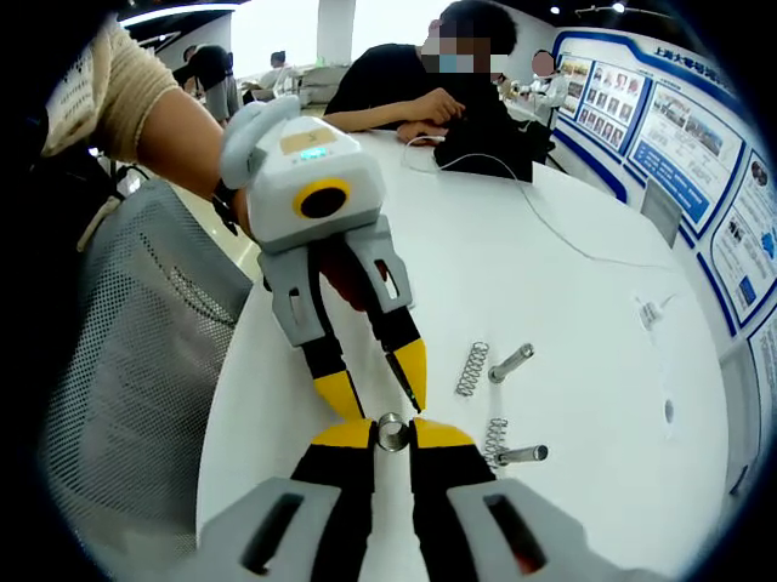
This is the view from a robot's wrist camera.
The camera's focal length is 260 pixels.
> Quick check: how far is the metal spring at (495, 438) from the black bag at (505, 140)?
~19.6 inches
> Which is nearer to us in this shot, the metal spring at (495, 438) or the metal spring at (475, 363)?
the metal spring at (495, 438)
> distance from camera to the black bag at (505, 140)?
~15.6 inches
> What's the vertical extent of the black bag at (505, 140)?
~4.5 inches
